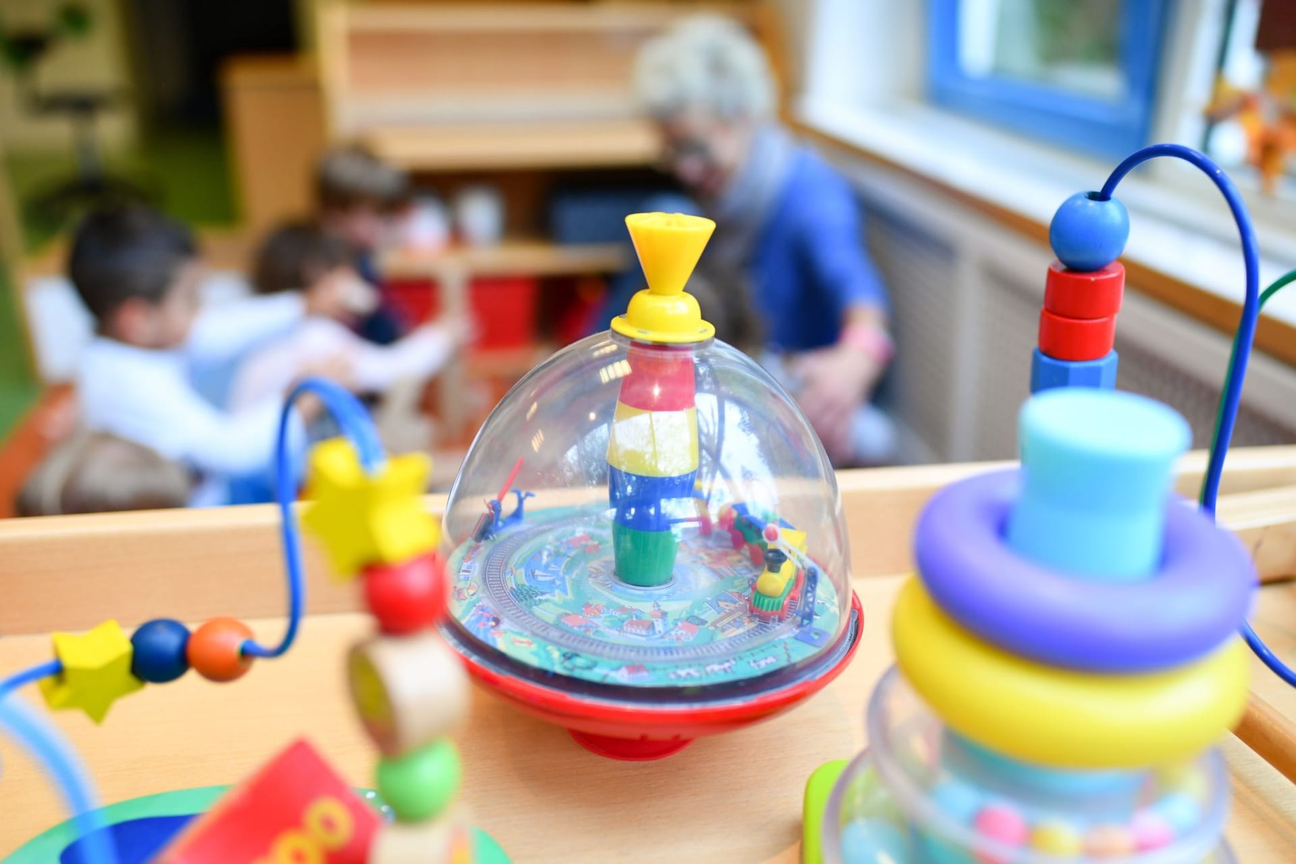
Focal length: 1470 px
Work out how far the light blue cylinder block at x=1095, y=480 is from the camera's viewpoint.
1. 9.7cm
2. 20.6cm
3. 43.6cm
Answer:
3
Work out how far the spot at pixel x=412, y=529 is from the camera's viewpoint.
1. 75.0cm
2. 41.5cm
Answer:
2
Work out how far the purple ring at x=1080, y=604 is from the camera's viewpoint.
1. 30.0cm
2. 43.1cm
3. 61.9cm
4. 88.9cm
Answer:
2
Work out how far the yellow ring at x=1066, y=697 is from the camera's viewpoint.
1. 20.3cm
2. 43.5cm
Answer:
2
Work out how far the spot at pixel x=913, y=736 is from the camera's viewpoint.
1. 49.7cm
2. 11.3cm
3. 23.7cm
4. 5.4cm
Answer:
1
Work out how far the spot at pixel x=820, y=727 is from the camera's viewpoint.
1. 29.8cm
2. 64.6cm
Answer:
2
